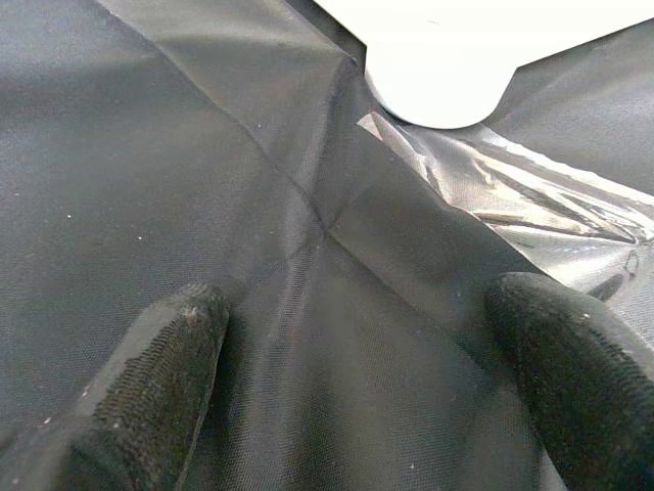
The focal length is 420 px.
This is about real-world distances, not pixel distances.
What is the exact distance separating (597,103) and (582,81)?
0.58 inches

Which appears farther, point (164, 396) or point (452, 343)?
point (452, 343)

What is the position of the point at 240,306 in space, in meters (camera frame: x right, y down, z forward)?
(-0.022, 0.015, 0.104)

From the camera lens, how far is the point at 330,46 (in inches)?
6.08

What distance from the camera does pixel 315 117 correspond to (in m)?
0.139

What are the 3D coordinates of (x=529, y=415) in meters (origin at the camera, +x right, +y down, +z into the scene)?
(0.041, 0.035, 0.084)

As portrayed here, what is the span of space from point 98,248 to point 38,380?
0.034 meters

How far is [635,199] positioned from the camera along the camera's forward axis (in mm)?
124

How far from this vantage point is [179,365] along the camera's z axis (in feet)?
0.236

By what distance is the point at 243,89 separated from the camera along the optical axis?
147 mm

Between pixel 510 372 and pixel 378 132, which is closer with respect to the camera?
pixel 510 372

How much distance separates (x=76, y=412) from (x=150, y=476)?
15 mm

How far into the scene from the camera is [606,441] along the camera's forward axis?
0.205 feet

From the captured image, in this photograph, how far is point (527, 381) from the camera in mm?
83

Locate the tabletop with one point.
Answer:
(439, 72)

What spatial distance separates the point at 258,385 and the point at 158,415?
0.030m

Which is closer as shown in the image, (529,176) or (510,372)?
(510,372)

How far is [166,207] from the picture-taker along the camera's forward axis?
4.56 inches
